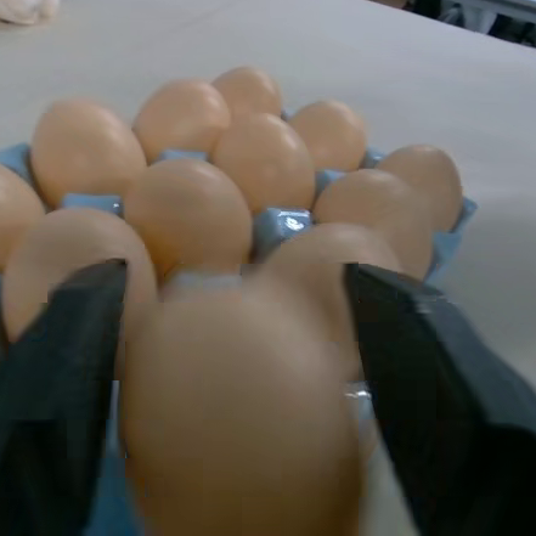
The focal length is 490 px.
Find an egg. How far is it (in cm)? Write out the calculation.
Location: (85, 152)
Edge pixels: (31, 158), (136, 140)
Size in the image = sqrt((136 - 31)**2 + (158 - 140)**2) = 107 px
True size ~ 3.5 cm
Depth = focal length * true size / size in the image = 490 * 3.5 / 107 = 16.0 cm
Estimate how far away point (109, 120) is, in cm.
16.2
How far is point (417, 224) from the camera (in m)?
0.166
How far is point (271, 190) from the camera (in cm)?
16.5
